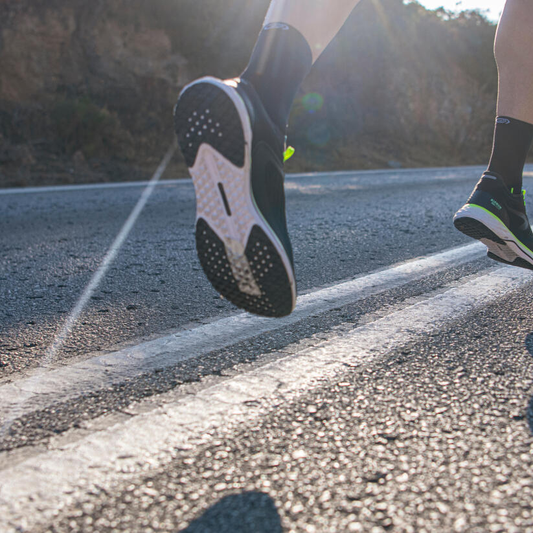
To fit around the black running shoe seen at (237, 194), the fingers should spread 9.6 cm.
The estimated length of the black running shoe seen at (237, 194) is 27.0 cm.
